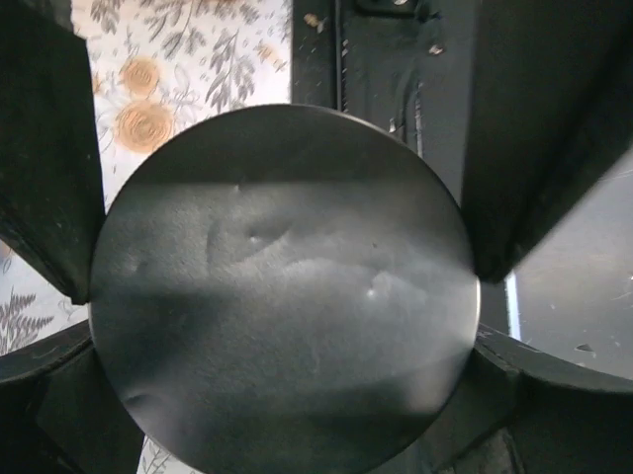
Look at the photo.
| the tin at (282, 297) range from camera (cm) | 8.9 |
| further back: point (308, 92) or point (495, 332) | point (308, 92) |
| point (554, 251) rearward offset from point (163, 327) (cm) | 24.8 |
